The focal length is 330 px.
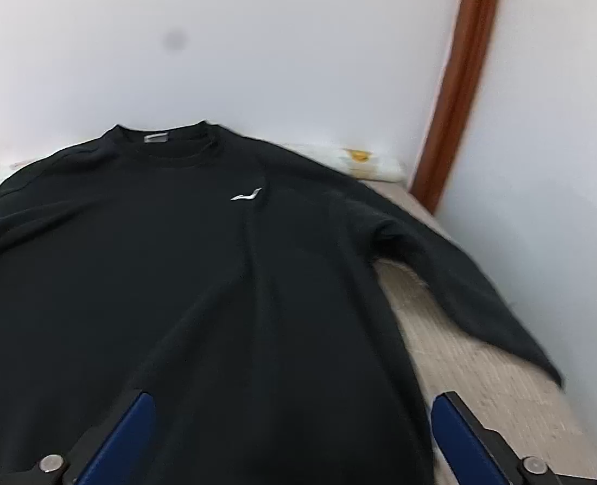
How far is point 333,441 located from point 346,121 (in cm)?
54.1

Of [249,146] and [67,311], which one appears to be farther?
[249,146]

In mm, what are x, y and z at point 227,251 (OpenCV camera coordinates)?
(-75, 9, 355)

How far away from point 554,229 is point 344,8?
0.487m

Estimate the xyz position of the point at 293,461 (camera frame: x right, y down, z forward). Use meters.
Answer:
(-0.003, 0.138, 0.182)

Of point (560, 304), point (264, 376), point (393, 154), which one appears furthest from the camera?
point (393, 154)

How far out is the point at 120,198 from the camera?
0.411 m

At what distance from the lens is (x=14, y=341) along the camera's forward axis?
8.26 inches

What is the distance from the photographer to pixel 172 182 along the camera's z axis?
1.509ft

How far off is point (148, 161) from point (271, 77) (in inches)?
9.48

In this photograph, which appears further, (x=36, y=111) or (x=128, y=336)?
(x=36, y=111)

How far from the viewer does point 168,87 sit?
1.588 feet

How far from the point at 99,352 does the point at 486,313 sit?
39.9cm

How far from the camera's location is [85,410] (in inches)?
7.13

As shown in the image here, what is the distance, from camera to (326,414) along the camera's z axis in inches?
8.43

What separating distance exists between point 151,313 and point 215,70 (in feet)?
1.345

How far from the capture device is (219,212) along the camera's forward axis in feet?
1.364

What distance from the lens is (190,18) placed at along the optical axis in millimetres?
431

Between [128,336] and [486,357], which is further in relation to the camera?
[486,357]

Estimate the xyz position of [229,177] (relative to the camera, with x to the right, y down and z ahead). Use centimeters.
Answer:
(-10.1, -9.9, 49.3)

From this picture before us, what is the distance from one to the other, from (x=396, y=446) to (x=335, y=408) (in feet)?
0.174

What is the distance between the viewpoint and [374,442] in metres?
0.199

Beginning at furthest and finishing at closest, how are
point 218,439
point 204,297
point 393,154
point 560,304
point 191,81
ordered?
point 393,154
point 191,81
point 560,304
point 204,297
point 218,439
